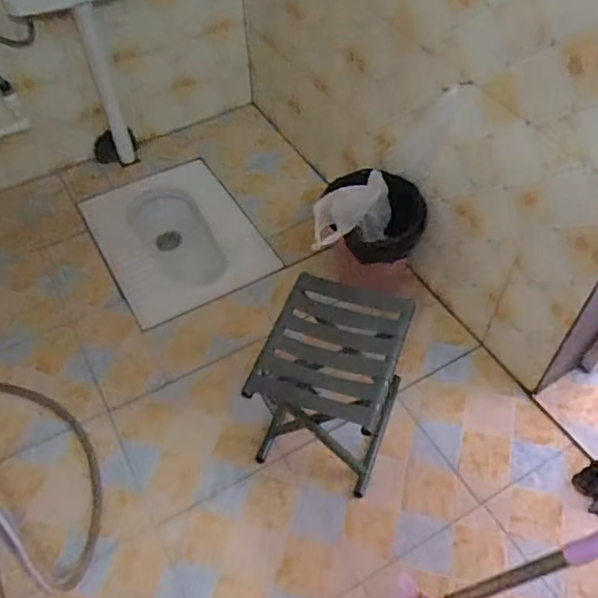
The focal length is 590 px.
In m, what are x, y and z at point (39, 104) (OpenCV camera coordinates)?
(-0.702, -0.527, 1.611)

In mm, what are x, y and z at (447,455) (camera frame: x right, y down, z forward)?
(316, 332, 1263)

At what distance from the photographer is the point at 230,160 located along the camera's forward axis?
1.799 metres

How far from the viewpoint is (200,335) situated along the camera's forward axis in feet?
4.740

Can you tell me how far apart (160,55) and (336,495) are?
1.331 metres

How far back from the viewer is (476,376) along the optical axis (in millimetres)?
1374

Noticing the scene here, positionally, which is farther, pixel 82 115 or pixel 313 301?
pixel 82 115

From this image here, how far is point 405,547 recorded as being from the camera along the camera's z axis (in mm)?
1147

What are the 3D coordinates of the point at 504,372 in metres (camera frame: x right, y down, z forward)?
(0.475, 0.170, 1.377)

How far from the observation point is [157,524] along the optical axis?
45.81 inches

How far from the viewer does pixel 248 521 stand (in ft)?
3.868

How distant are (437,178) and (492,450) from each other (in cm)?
59.5

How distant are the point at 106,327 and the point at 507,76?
3.488 feet

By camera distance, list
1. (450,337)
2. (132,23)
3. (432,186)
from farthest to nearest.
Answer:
(132,23), (450,337), (432,186)

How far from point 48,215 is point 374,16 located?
1028 mm

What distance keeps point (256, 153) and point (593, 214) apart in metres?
1.095

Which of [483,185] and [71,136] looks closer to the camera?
[483,185]

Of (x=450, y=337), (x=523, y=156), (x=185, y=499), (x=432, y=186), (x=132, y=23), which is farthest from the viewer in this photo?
(x=132, y=23)

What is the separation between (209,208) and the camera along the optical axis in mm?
1679

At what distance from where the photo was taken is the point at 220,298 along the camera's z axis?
5.126 feet

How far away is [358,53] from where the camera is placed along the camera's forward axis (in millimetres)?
1499

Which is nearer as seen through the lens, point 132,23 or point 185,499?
point 185,499

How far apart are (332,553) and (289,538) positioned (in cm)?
8.9
